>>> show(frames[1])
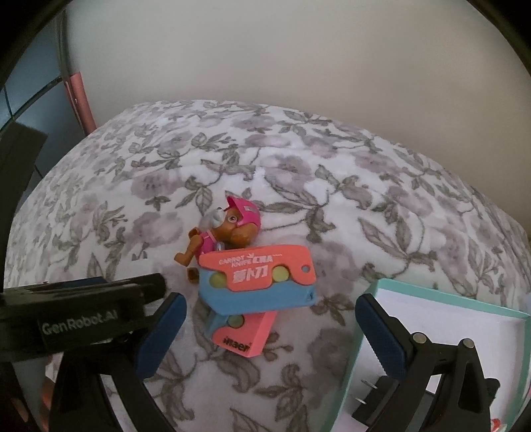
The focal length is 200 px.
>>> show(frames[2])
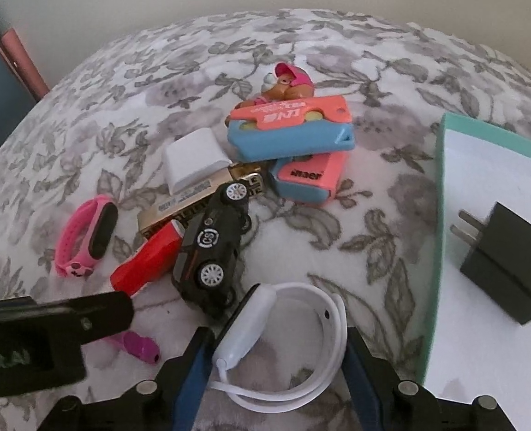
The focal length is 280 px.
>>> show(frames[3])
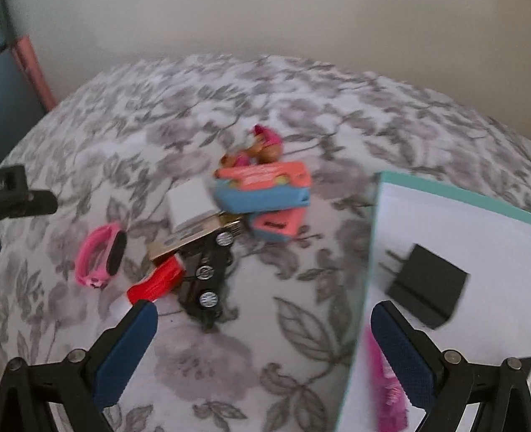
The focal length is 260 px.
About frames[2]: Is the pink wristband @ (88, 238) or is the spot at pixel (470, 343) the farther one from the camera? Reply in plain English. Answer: The pink wristband @ (88, 238) is further.
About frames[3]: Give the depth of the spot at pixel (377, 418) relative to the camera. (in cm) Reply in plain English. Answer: The spot at pixel (377, 418) sits about 11.6 centimeters away.
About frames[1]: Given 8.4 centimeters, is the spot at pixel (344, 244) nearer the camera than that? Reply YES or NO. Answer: NO
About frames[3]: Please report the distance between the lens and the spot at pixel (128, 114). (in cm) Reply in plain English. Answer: 37.2 centimeters, roughly.
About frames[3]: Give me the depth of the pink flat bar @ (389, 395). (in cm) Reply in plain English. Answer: It's roughly 11.8 centimeters from the lens.
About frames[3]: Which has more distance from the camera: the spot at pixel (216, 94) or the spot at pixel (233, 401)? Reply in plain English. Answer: The spot at pixel (216, 94) is the farther one.
